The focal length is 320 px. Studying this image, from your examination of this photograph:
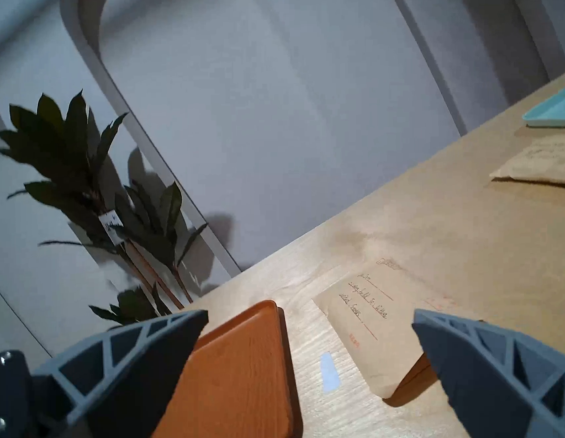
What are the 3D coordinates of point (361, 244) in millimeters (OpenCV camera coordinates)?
(106, 34, 429)

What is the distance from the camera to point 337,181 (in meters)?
1.647

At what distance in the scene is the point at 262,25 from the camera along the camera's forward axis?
148.1 cm

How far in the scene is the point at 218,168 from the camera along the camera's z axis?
1623 mm

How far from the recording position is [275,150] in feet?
5.280

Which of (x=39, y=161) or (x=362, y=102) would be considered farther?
(x=362, y=102)

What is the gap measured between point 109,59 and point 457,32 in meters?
1.782

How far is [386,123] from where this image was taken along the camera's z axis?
4.723 ft

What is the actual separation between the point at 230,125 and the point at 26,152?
0.860 meters

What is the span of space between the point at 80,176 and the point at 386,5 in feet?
4.802

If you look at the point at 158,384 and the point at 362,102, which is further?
the point at 362,102

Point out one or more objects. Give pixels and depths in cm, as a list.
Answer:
- orange tray (226,414): 27.6 cm
- plain envelope (379,319): 23.5 cm

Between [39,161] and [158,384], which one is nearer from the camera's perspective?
[158,384]

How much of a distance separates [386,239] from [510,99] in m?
1.831

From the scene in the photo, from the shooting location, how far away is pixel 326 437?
201mm

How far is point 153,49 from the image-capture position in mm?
1490

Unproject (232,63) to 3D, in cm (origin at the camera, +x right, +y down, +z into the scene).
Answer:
(-24.5, -74.2, 151.7)

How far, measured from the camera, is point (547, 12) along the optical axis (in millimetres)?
1332
